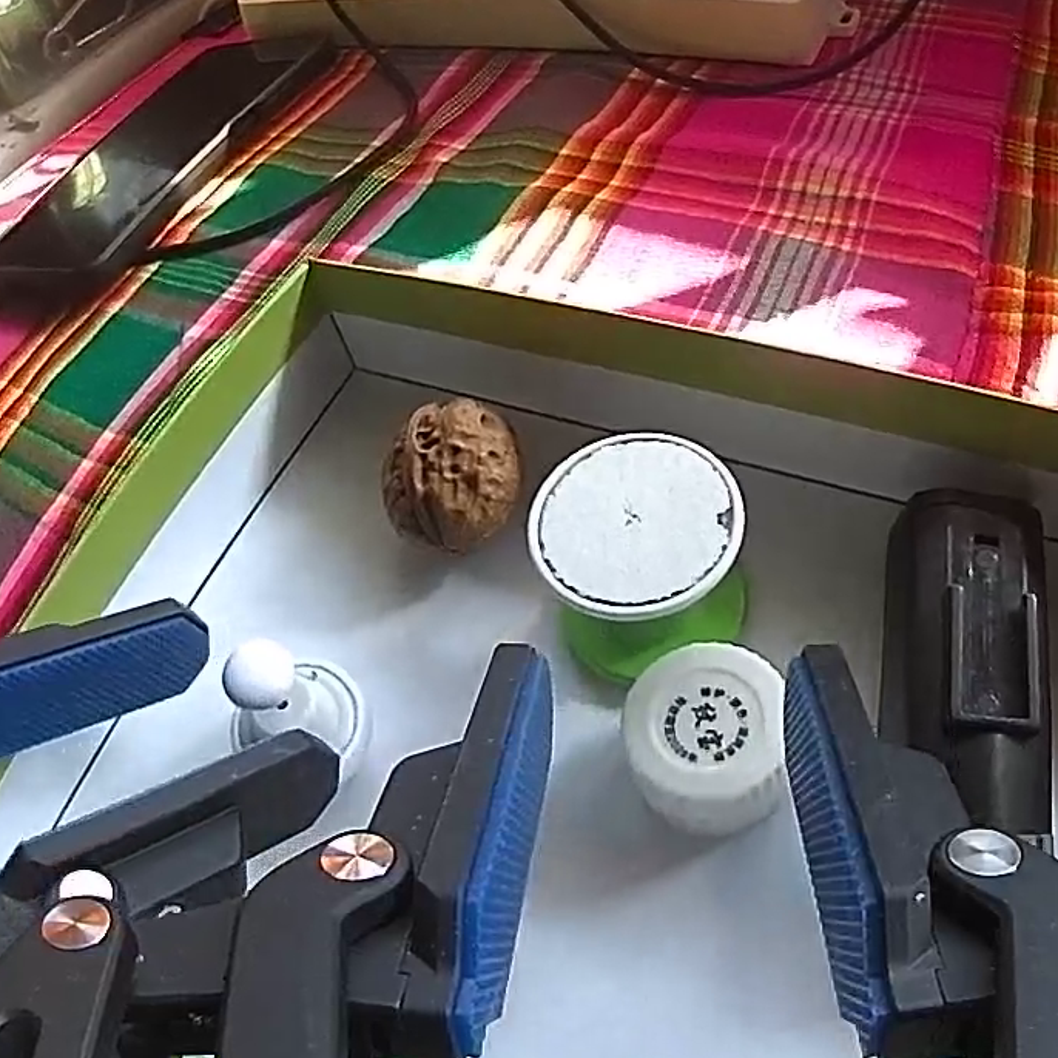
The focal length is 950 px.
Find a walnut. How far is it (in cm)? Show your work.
Location: (451, 475)
Opposite edges: (432, 549), (475, 400)
Size in the image = sqrt((475 - 432)^2 + (549 - 400)^2) = 155 px
True size ≈ 2.9 cm
Distance from the camera = focal length * true size / size in the image = 950 * 2.9 / 155 = 17.8 cm
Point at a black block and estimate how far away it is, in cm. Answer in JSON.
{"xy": [967, 622], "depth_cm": 14.0}
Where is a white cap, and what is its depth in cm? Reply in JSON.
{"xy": [708, 756], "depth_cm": 13.5}
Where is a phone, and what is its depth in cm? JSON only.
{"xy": [158, 167], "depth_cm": 28.6}
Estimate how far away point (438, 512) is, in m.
0.17
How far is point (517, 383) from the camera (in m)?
0.20
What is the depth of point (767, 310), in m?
0.22
